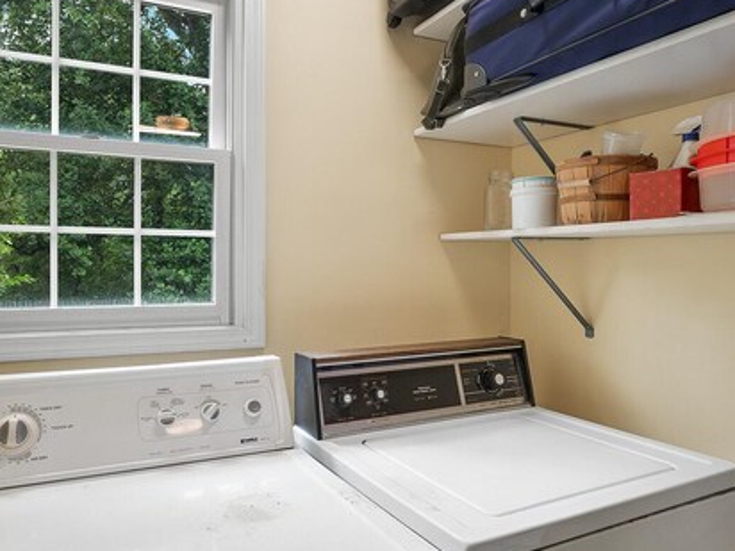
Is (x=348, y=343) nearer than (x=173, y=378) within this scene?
No

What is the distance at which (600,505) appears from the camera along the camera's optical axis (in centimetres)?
103

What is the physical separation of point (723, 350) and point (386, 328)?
0.92 m

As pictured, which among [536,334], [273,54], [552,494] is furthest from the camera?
[536,334]

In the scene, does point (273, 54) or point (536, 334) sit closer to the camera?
point (273, 54)

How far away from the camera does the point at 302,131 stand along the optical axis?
68.7 inches

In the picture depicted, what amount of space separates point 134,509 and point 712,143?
132cm

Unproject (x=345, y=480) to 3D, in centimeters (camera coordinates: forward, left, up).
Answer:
(121, 5, -45)

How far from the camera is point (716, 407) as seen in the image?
1537 millimetres

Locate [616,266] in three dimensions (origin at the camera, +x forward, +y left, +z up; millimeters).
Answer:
(1786, -749, 24)

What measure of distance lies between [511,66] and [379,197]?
0.59m

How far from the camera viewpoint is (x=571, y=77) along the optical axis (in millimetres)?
1386

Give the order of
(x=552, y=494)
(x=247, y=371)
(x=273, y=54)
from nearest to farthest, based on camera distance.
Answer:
(x=552, y=494), (x=247, y=371), (x=273, y=54)

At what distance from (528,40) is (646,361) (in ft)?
3.17

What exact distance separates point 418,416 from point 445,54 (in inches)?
42.4

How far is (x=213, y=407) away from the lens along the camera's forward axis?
1.29 meters

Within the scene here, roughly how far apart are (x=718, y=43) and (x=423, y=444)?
3.43 feet

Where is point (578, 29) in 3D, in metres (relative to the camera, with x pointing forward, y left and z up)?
(1.27, -0.45, 0.53)

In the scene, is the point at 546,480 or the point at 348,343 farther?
the point at 348,343

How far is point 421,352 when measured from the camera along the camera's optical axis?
1.59 meters

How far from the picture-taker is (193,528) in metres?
0.93

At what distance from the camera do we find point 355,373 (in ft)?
4.82

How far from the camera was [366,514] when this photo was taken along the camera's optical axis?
101 centimetres
